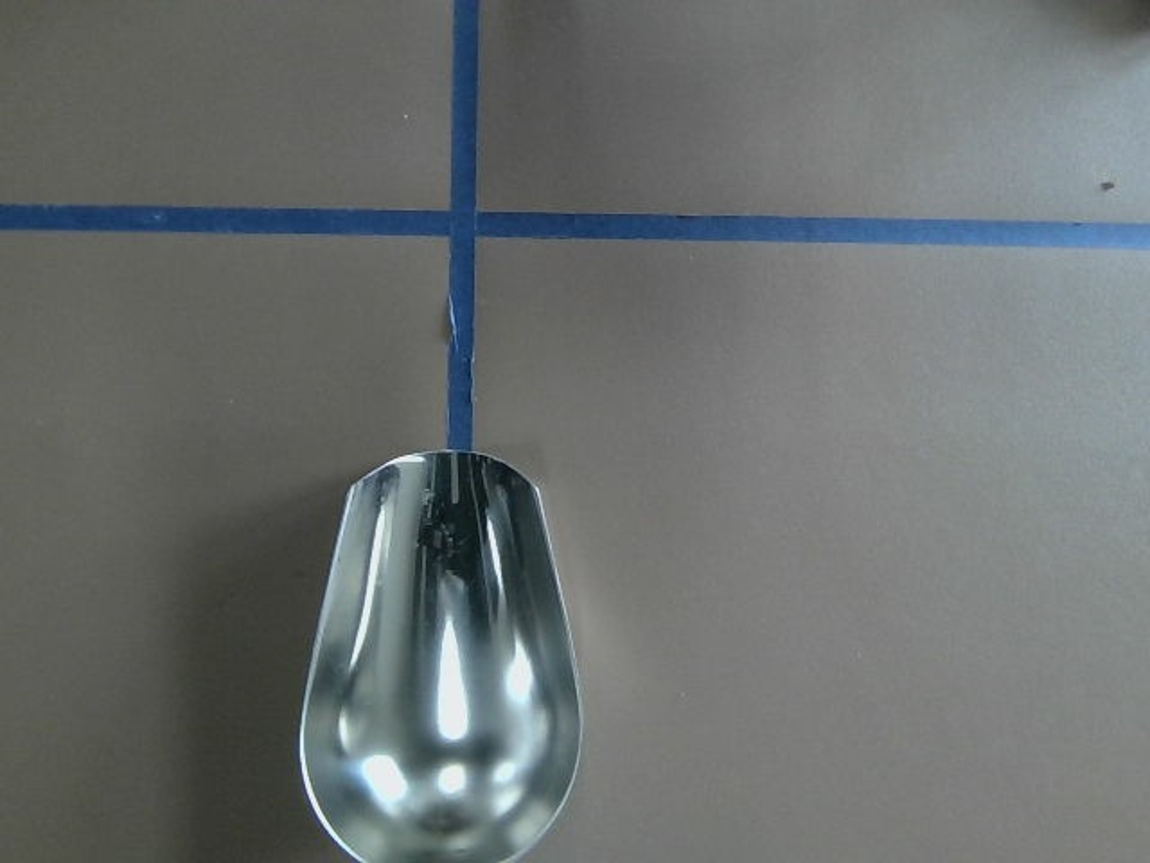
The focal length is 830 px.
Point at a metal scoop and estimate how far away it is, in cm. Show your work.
Position in the image: (441, 729)
Edges: (313, 657), (572, 657)
Apparent size = 572 - 313 = 259 px
Actual size: about 9.3 cm
Distance from the camera = focal length * actual size / apparent size = 830 * 9.3 / 259 = 29.8 cm
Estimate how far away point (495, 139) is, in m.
0.327
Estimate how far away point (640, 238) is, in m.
0.329
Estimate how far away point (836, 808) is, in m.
0.334
